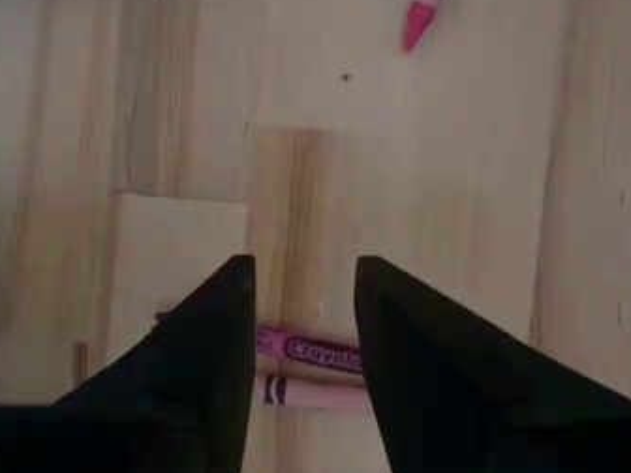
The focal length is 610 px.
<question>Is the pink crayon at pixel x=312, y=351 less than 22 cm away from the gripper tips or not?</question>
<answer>yes</answer>
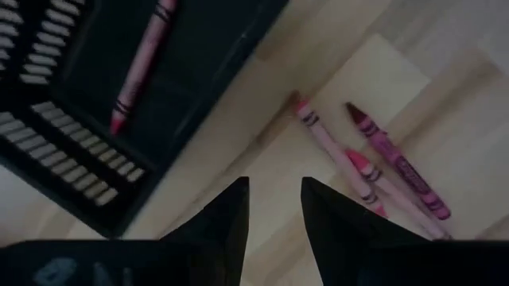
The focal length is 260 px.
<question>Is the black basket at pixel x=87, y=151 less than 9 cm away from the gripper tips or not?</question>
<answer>no</answer>
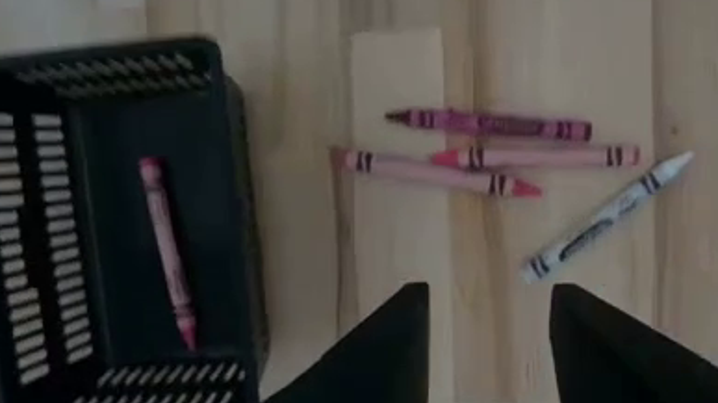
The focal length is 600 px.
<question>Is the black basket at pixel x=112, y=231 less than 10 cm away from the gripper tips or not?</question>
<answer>no</answer>
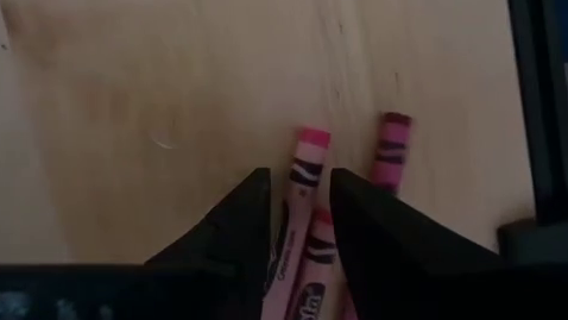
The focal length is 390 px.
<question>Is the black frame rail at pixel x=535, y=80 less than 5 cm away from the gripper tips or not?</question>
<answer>no</answer>
